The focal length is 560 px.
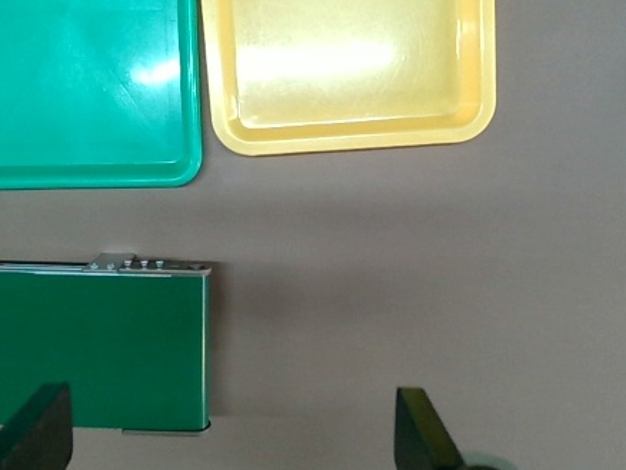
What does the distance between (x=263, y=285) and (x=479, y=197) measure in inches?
9.15

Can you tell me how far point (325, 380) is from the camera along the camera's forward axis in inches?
23.21

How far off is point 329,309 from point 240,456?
189 mm

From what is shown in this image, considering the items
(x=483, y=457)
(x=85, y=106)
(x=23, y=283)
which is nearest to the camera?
(x=23, y=283)

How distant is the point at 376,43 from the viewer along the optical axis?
0.524 meters

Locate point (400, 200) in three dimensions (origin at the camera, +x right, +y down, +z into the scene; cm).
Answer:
(8.6, -3.5, 55.5)

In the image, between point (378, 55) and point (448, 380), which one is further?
point (448, 380)

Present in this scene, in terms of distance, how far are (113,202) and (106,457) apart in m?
0.280

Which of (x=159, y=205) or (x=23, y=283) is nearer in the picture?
(x=23, y=283)

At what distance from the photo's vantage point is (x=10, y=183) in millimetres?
513

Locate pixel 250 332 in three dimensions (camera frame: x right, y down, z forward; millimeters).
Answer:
(-65, 100, 575)

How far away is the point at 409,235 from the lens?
1.847 ft

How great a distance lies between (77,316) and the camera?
19.44 inches

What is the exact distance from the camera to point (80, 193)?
0.538 meters

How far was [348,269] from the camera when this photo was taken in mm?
567

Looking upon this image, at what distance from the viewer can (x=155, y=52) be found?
20.28 inches

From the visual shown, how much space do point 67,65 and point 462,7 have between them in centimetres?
38.3

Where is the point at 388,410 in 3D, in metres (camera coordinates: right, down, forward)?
(0.078, 0.184, 0.600)

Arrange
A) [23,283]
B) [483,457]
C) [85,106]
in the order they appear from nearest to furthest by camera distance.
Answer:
[23,283] < [85,106] < [483,457]

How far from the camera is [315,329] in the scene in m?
0.578

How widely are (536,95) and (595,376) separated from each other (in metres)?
0.299

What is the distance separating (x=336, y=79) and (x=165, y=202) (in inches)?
8.18

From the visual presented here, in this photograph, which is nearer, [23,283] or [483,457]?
[23,283]
